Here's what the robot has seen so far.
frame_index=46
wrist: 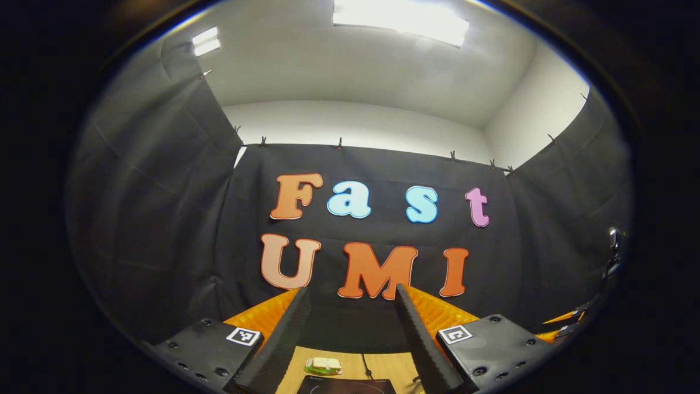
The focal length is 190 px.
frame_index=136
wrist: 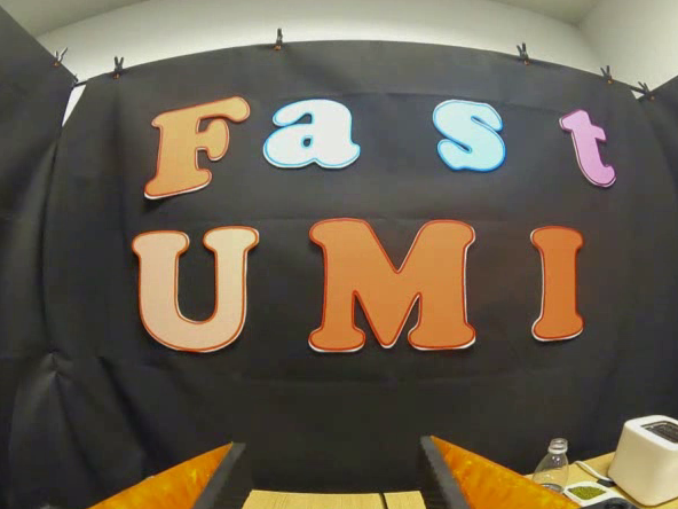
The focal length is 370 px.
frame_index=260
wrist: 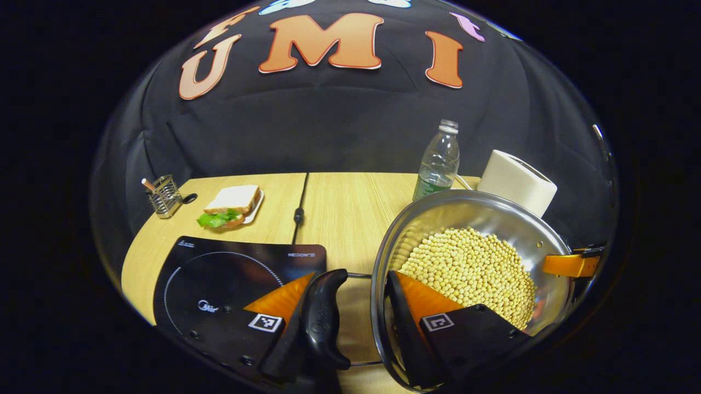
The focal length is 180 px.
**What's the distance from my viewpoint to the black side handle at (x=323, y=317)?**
7.4cm

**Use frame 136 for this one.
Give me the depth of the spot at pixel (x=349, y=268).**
68.2cm

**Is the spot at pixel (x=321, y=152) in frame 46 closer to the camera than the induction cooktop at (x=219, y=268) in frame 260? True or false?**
false

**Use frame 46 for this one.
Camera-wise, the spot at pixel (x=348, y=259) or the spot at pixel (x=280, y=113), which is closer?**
the spot at pixel (x=348, y=259)

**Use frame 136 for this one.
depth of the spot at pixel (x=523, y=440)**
62.4cm

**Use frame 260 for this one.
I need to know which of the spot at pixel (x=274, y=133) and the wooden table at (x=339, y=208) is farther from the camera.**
the spot at pixel (x=274, y=133)

